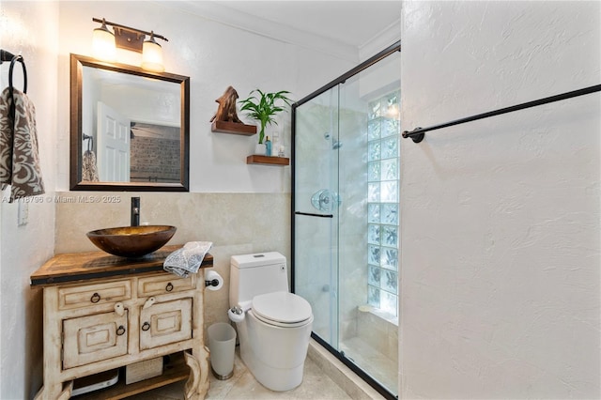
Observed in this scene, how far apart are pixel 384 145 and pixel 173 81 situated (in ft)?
5.04

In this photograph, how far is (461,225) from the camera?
2.94 ft

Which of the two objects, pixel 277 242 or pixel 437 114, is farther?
pixel 277 242

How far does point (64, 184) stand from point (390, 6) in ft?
8.09

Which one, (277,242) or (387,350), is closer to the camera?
(387,350)

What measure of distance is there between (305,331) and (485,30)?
1.57 meters

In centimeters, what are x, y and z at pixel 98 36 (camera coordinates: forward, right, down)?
(166, -118, -96)

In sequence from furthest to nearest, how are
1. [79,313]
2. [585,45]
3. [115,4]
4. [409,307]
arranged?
[115,4]
[79,313]
[409,307]
[585,45]

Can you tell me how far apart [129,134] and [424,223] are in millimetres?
1820

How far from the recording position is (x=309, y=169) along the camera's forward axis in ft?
7.34

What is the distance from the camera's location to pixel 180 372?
1623mm

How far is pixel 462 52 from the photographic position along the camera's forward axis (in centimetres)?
90

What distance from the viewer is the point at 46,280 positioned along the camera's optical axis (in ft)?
3.95

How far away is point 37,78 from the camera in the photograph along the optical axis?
1.32m

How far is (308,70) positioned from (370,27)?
0.61 m

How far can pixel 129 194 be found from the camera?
71.0 inches

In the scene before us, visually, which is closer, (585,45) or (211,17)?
(585,45)

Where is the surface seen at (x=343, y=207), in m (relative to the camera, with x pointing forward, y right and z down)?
(2.06, 0.31, 0.05)

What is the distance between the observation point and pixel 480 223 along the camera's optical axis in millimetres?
846

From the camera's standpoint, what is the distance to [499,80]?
0.81m

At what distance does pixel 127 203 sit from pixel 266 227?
0.96 metres

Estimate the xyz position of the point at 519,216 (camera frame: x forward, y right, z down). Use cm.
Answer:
(76, 58, 4)

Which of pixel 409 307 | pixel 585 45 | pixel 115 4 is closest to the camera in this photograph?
pixel 585 45
